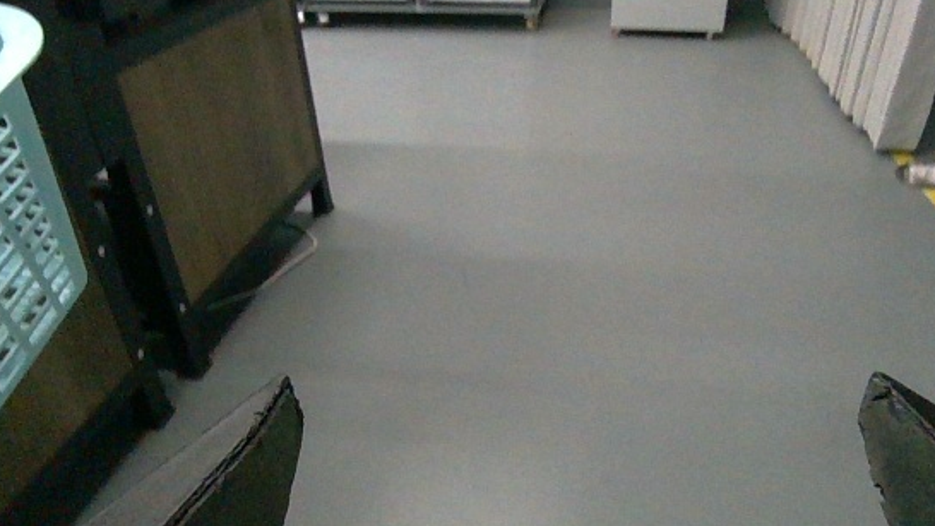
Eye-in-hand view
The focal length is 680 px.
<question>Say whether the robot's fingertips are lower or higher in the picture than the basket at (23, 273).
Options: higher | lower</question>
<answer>lower</answer>
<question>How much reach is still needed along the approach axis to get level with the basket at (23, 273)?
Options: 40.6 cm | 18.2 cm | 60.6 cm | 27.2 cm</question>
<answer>27.2 cm</answer>
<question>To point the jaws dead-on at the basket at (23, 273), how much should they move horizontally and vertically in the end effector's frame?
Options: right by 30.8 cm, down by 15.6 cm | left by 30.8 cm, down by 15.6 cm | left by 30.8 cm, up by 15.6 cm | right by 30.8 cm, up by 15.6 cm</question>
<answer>left by 30.8 cm, down by 15.6 cm</answer>
